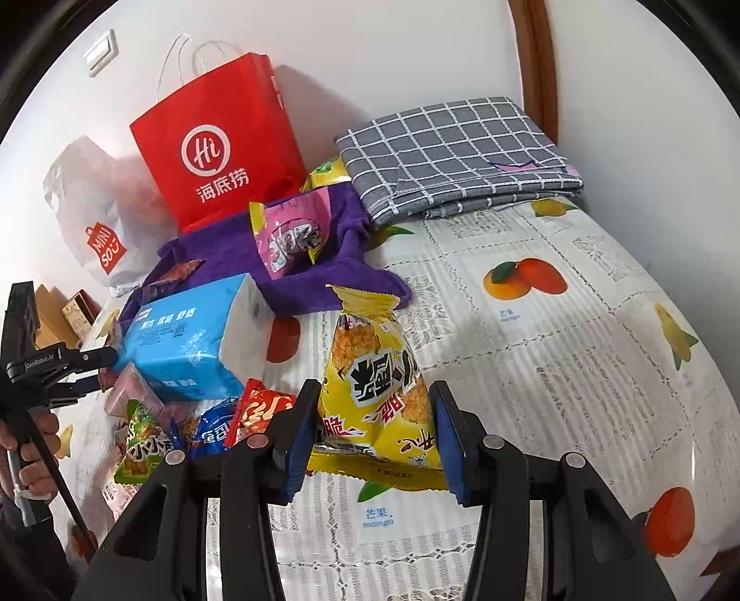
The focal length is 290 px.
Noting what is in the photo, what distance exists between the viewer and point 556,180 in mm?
310

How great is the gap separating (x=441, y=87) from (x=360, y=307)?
51.0 cm

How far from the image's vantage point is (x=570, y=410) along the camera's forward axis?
144mm

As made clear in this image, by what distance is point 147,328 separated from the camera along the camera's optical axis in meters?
0.20

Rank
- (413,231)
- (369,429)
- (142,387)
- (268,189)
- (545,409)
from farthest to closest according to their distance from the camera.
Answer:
(268,189) → (413,231) → (142,387) → (545,409) → (369,429)

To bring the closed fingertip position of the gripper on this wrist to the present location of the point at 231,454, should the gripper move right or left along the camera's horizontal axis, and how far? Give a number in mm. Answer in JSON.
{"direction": "left", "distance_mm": 42}

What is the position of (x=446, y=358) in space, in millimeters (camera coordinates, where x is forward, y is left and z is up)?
(195, -49, -31)

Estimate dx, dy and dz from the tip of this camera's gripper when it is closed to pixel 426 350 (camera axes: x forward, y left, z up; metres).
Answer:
(0.074, -0.035, 0.011)

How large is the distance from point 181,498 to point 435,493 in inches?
5.11

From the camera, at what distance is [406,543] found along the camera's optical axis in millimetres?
115

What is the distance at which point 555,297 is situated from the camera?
20.8 centimetres

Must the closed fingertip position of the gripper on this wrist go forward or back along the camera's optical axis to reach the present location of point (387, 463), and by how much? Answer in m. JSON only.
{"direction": "back", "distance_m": 0.027}

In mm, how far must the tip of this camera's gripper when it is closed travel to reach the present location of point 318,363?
97

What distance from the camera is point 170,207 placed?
14.35 inches

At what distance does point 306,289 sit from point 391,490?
6.72 inches

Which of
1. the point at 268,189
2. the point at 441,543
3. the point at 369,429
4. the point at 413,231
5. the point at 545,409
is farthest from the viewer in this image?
the point at 268,189

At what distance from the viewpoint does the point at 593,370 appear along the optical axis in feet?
0.51

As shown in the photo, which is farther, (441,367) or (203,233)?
(203,233)

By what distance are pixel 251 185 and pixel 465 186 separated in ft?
0.99

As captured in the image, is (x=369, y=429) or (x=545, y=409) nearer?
(x=369, y=429)

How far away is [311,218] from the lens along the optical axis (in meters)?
0.28

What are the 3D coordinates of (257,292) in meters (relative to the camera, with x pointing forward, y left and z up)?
(0.230, 0.102, 0.019)

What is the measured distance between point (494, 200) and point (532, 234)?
0.07m

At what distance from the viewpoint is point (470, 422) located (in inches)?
3.36

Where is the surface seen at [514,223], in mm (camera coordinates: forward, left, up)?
(295, -162, 108)

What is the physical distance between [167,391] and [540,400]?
11.63 inches

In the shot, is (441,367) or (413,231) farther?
(413,231)
